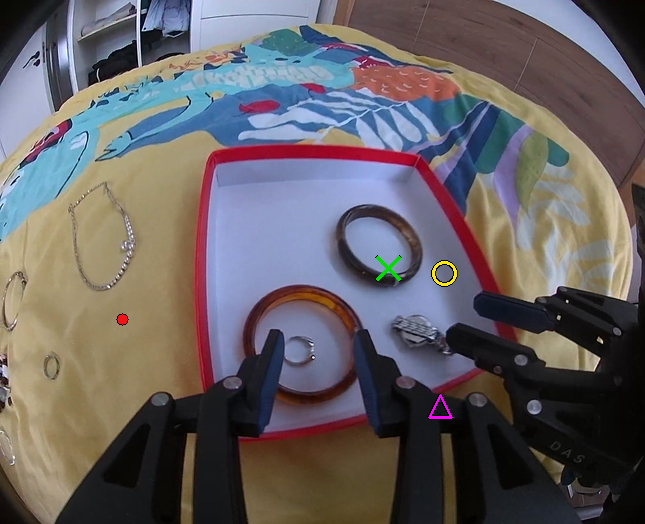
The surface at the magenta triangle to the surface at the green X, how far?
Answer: Around 13.0 cm.
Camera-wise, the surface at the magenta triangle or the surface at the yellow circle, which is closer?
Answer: That's the surface at the magenta triangle.
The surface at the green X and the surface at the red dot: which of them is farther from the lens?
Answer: The surface at the green X, it's more distant.
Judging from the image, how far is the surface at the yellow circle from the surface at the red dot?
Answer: Around 25.5 cm, point to point.
